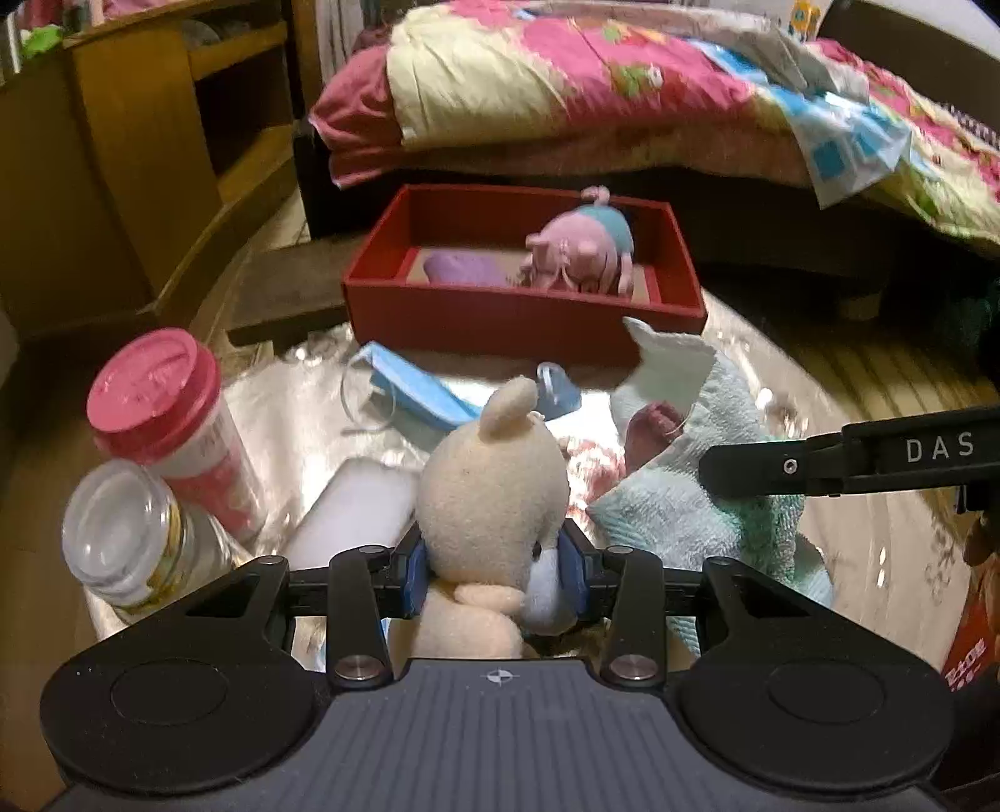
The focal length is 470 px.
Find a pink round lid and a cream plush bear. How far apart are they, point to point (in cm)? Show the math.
Pink round lid: at (154, 393), depth ≈ 17.6 cm
Cream plush bear: at (494, 486), depth ≈ 12.1 cm
Offset across the image ≈ 16.4 cm
Depth offset = 17.6 - 12.1 = 5.5 cm
Straight-line distance = sqrt(offset across the image^2 + depth offset^2) = sqrt(16.4^2 + 5.5^2) = 17.3 cm
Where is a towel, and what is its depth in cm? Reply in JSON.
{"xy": [661, 511], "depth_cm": 16.3}
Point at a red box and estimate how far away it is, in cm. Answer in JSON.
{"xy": [519, 322], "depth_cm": 35.1}
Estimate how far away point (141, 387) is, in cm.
17.8
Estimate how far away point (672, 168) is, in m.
0.52
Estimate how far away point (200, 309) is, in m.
0.80
